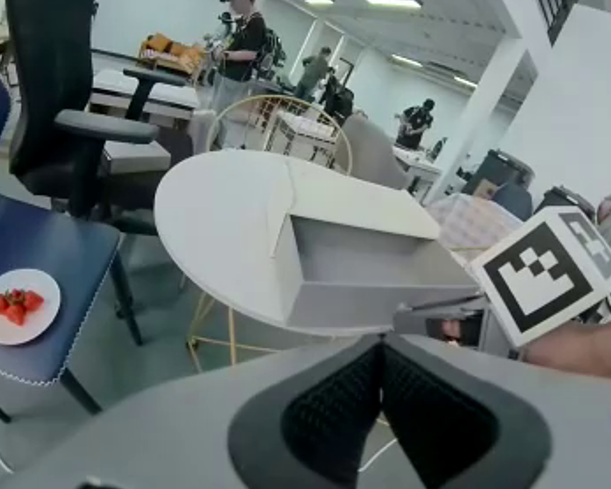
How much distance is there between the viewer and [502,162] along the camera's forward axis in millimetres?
2228

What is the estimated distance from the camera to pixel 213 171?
469 millimetres

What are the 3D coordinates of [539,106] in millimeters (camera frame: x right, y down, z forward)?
(2959, -1782, 2264)

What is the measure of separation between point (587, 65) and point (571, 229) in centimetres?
424.9

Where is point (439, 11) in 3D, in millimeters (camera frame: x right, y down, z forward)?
(1734, -3393, 2618)

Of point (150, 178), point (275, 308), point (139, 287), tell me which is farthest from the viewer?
point (139, 287)

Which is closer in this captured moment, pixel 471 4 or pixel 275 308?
pixel 275 308

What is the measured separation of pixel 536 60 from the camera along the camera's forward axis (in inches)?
78.08

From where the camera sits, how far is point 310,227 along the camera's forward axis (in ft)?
1.157

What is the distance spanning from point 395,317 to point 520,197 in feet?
8.244

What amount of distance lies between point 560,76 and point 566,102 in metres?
0.404

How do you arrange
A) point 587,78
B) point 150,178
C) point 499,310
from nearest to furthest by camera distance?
point 499,310 < point 150,178 < point 587,78

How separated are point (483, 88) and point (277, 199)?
3.166 m

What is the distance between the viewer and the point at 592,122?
177.4 cm

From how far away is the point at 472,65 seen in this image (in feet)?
11.740

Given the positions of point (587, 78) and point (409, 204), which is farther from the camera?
point (587, 78)

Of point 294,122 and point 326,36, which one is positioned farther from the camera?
point 326,36

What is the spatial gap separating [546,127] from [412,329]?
12.640ft

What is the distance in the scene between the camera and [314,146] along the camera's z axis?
199.6cm

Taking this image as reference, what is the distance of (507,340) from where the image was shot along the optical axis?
0.440ft

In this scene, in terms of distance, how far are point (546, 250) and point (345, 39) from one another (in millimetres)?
6564

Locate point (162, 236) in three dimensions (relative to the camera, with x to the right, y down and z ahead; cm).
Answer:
(-16.8, -0.6, 31.4)

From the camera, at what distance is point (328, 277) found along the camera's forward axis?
346mm
